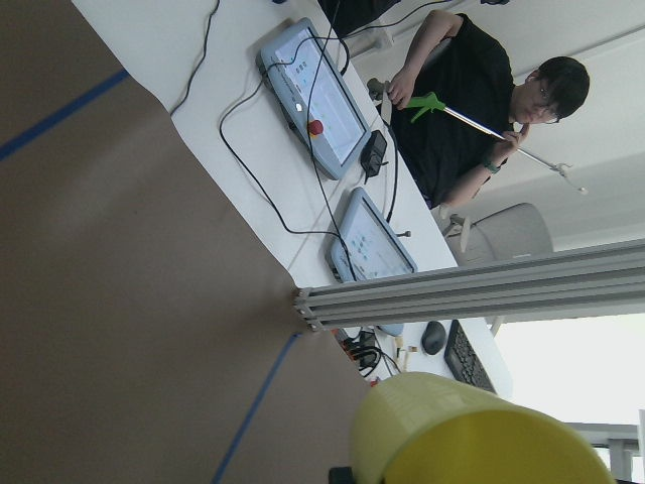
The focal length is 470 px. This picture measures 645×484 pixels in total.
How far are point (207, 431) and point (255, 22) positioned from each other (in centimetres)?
72.3

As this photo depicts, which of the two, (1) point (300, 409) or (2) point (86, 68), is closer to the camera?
(2) point (86, 68)

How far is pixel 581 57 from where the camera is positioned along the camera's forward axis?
6.753 feet

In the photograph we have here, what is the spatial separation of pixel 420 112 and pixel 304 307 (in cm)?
113.2

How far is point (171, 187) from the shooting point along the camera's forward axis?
21.28 inches

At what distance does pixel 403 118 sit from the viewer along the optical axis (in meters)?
1.612

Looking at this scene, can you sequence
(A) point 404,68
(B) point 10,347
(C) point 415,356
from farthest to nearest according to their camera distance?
(A) point 404,68 → (C) point 415,356 → (B) point 10,347

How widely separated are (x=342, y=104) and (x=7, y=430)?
0.848 metres

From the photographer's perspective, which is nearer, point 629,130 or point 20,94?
point 20,94

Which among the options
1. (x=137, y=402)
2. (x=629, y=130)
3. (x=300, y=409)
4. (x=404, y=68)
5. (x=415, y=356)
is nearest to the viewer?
(x=137, y=402)

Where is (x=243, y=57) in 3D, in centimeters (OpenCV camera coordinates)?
(-14.2, -33.4, 83.9)

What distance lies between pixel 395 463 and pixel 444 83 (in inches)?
62.17

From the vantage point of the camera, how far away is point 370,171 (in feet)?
3.615

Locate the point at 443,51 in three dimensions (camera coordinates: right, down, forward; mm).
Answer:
(414, -660, 1604)

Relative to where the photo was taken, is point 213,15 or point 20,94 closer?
point 20,94

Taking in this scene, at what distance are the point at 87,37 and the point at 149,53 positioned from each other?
0.646ft

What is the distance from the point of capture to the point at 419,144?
1599mm

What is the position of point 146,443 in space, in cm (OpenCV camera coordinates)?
(-17.5, 19.7, 46.5)

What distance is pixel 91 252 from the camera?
45.3 centimetres

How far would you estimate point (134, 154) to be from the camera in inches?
20.00

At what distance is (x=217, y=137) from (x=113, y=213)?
0.313 meters

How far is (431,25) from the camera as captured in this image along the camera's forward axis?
5.114ft

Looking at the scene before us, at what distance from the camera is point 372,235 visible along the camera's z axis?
3.391 feet
